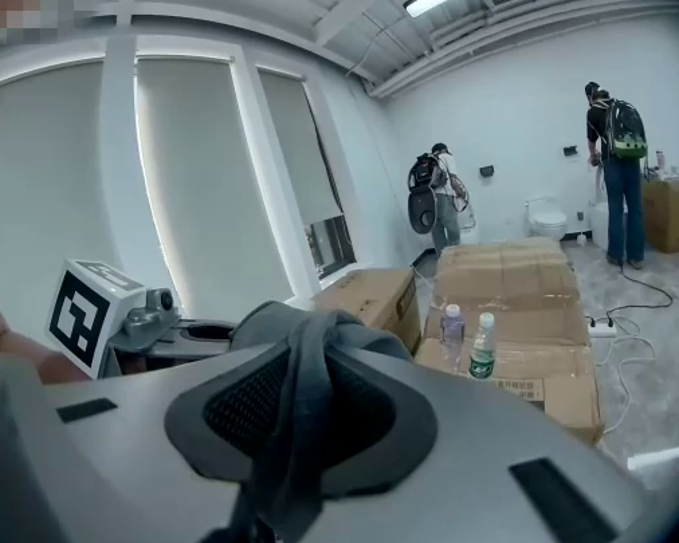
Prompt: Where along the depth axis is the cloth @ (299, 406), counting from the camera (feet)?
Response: 0.3 feet

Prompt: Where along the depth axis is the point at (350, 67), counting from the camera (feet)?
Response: 5.8 feet

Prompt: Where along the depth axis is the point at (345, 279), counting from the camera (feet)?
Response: 4.5 feet

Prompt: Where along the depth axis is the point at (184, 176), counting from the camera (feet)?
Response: 3.0 feet

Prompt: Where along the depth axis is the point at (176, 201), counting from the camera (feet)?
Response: 3.0 feet

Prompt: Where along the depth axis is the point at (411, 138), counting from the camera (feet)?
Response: 8.3 feet

